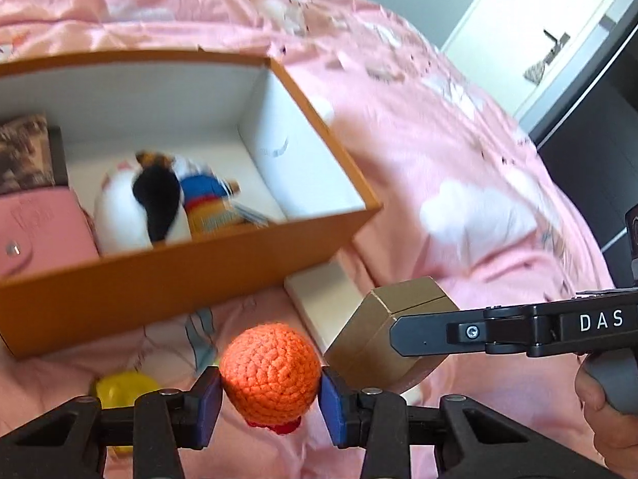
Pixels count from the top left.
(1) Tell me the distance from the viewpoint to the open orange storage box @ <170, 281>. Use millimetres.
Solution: about 238 mm
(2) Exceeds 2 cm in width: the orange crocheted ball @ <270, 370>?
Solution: yes
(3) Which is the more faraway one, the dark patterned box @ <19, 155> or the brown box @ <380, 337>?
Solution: the dark patterned box
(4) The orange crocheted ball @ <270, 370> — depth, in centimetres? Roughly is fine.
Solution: about 13 cm
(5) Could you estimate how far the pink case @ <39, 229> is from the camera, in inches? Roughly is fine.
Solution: about 9 in
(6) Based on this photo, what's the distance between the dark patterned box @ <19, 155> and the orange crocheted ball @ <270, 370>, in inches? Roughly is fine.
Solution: about 11 in
